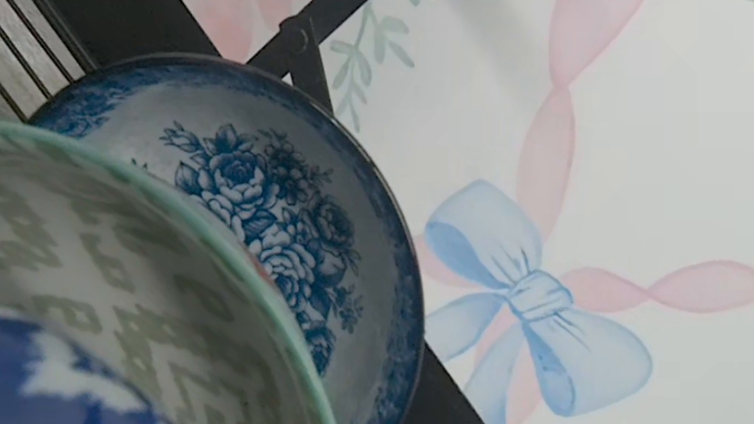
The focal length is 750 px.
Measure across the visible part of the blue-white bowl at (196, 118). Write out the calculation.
Real span ≈ 10.1 cm
Edges: (130, 61), (415, 380)
Span in the image = √((415 - 130)² + (380 - 61)²) = 428 px
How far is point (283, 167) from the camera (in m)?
0.212
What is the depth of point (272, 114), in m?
0.197
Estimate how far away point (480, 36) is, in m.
0.373
